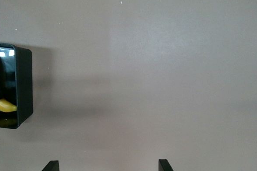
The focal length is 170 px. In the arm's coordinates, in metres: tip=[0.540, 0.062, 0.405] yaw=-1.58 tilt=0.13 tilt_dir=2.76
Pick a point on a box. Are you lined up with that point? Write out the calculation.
Box: at (23, 83)
Where the gripper would land: (121, 90)
Offset right in the picture ≈ -0.288 m
Offset up in the picture ≈ 0.033 m
Picture right, in the arm's axes = (cos(yaw), sin(yaw)) = (cos(-1.58), sin(-1.58)) = (-0.009, -1.000)
Picture up, in the arm's axes = (-sin(yaw), cos(yaw)) = (1.000, -0.009)
Move = offset right · picture right + offset up · picture up = -0.288 · (-0.009, -1.000) + 0.033 · (1.000, -0.009) = (0.036, 0.288) m
Goal = tip + move = (0.540, 0.062) + (0.036, 0.288) = (0.576, 0.350) m
Distance to move = √(0.036² + 0.288²) = 0.290 m
Lined up (within 0.02 m)? 0.290 ≥ 0.02, so no
